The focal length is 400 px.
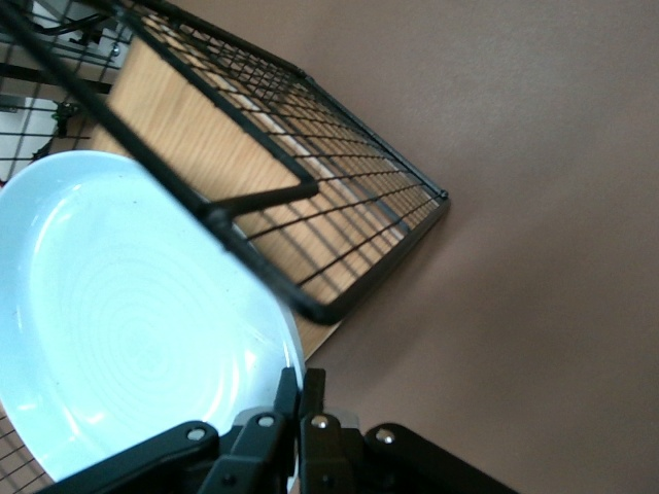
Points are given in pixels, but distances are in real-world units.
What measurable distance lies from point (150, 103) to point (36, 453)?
179mm

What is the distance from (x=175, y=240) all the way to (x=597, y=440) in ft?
1.07

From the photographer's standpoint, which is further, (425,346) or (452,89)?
(425,346)

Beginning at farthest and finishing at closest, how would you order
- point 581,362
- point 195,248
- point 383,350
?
point 383,350, point 581,362, point 195,248

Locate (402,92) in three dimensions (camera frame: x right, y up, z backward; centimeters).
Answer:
(5.2, 11.6, -29.4)

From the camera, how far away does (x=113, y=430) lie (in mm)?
205

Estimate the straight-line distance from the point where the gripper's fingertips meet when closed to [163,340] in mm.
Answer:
71

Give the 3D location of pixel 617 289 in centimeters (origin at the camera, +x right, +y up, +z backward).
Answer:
(19.5, -2.8, -27.0)

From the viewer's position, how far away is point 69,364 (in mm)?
205

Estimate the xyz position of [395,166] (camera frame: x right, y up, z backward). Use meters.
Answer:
(0.042, 0.055, -0.265)

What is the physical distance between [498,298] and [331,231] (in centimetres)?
22.7

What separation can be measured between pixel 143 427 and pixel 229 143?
14.9cm

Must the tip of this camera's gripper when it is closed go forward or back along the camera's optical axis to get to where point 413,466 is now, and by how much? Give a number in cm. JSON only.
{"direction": "back", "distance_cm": 6.6}

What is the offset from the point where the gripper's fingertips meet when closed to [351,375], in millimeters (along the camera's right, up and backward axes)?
(28, -54, -194)

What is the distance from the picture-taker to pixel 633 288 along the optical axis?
266 millimetres

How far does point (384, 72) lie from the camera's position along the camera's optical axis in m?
0.29

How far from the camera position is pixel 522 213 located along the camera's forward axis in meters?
0.28

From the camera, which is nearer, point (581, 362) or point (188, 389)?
point (188, 389)

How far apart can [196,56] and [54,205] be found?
0.09 m

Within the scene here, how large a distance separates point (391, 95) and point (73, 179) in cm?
21.9

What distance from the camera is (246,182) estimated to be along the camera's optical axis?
0.17 meters

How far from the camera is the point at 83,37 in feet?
1.22

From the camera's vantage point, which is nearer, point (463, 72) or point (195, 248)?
point (195, 248)

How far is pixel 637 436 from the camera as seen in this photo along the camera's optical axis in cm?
28.4

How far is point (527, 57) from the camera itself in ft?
0.86

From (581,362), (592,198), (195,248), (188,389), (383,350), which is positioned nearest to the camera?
(195,248)

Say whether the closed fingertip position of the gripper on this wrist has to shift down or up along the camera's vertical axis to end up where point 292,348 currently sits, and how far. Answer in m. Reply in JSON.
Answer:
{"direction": "up", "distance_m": 0.022}
